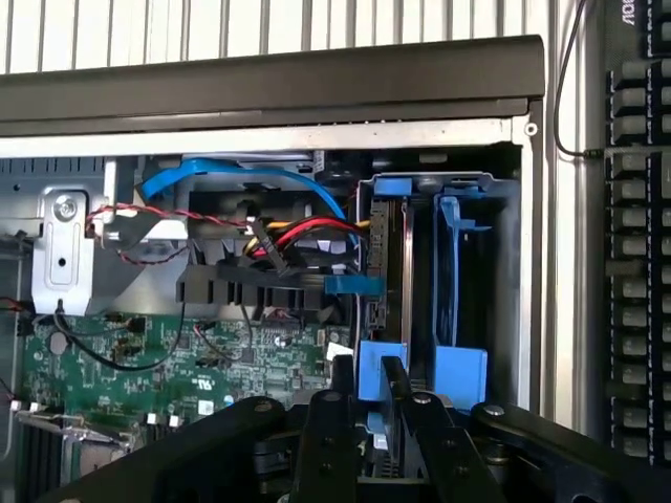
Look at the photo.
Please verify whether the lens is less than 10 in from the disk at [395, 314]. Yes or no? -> Yes.
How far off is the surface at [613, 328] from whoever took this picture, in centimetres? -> 28.2 cm.
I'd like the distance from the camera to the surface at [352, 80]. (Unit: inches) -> 6.9 in.
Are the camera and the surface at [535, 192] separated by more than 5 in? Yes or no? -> Yes.
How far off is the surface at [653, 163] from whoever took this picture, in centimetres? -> 27.7 cm.
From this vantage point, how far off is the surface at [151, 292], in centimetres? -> 37.0 cm.
